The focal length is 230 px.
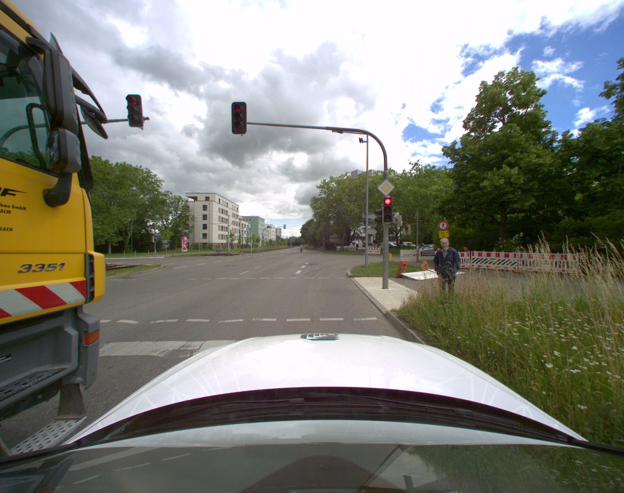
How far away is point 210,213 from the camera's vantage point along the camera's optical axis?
71.5 metres

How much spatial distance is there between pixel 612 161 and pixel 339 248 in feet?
131

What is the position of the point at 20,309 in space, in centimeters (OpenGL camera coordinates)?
(-165, -35, -130)

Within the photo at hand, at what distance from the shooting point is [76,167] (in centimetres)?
149

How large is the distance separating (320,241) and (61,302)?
6122 centimetres

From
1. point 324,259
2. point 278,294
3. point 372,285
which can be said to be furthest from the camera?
point 324,259

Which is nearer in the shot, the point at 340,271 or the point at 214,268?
the point at 340,271

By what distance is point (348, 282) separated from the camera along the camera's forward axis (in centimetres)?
966

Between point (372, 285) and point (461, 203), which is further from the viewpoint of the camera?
point (461, 203)

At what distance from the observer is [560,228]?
11851 millimetres

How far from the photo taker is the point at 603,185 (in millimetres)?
12181

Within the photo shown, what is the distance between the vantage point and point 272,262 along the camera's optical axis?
834 inches

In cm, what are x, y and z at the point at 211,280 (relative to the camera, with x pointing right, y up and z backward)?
(-471, -156, -1047)

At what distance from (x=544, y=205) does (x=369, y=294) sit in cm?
1484

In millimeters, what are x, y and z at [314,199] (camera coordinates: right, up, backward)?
(-393, 8532, -43966)

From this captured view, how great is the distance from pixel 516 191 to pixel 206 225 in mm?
73768

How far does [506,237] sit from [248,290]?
1631cm

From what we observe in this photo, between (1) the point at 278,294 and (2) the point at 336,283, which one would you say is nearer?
(1) the point at 278,294

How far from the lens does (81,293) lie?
1668mm

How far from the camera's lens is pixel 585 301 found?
3.31 m

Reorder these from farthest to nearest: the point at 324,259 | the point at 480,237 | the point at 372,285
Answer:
the point at 324,259
the point at 480,237
the point at 372,285

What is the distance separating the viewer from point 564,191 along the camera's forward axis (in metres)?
12.1

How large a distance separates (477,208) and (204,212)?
72.5 meters
